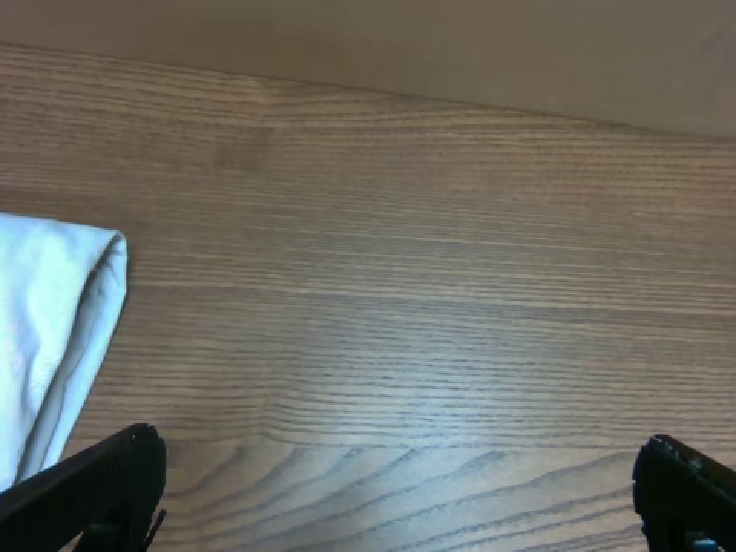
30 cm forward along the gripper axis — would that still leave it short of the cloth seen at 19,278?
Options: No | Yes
No
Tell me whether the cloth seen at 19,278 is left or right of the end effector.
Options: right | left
left
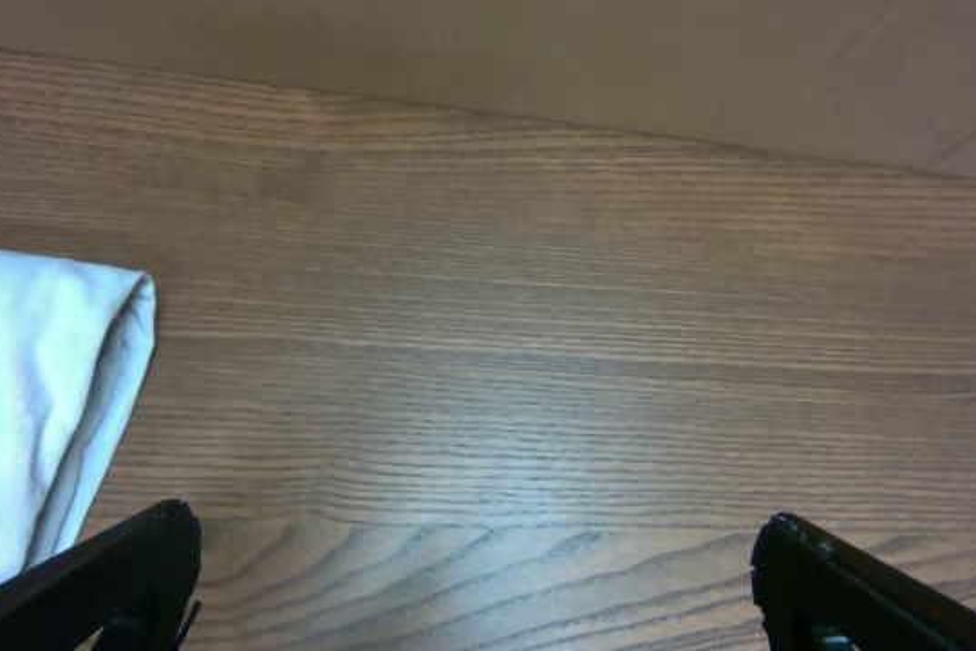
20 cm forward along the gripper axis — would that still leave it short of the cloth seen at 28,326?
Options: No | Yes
No
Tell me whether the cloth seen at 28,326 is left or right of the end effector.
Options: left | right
left
